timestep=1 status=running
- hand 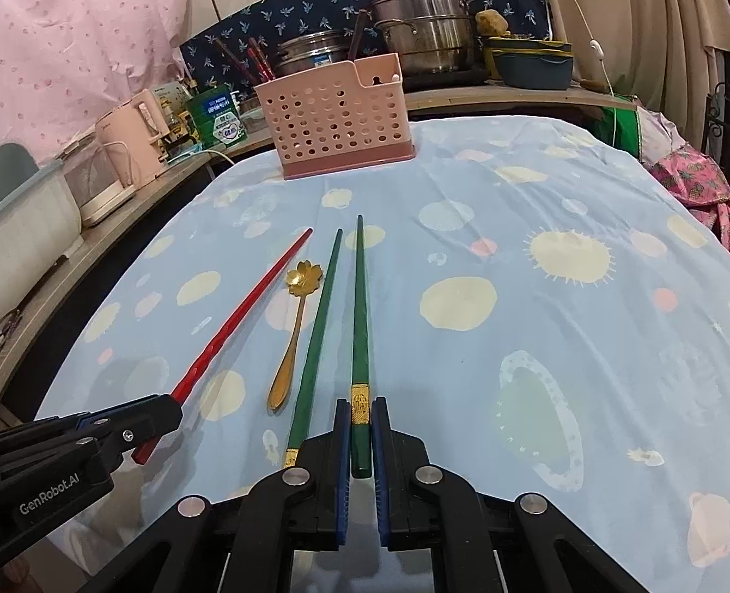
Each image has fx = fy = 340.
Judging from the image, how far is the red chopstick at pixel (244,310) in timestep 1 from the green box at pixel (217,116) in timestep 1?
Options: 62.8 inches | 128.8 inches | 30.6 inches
30.6 inches
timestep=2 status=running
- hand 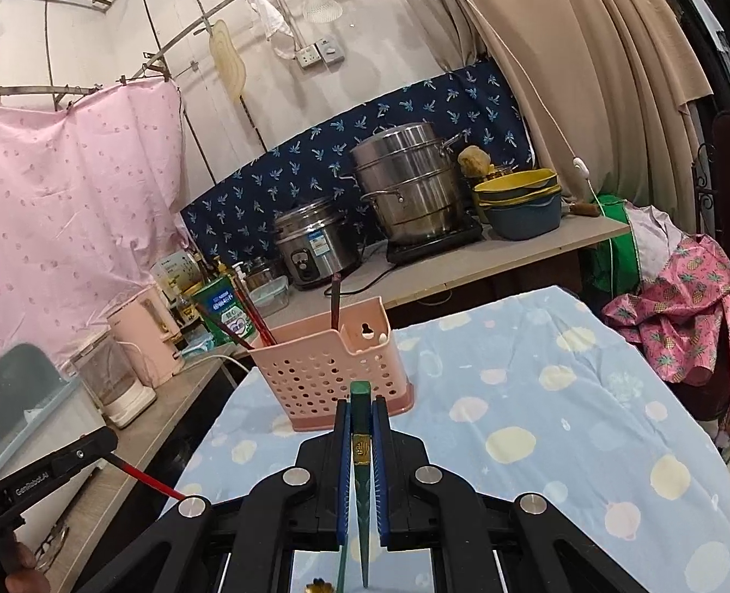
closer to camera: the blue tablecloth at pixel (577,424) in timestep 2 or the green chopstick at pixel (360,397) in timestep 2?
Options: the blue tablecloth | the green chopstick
the green chopstick
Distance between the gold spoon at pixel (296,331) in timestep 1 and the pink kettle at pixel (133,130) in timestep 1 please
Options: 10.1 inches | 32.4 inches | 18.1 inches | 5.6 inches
32.4 inches
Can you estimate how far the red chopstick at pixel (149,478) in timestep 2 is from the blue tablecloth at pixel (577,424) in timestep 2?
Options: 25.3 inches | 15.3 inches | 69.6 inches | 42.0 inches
15.3 inches
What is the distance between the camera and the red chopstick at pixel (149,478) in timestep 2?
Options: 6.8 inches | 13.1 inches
6.8 inches
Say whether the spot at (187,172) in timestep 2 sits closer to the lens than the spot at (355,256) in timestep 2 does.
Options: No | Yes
No
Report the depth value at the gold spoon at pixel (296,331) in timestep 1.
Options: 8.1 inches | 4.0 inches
8.1 inches
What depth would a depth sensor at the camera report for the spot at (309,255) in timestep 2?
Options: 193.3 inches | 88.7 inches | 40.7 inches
40.7 inches
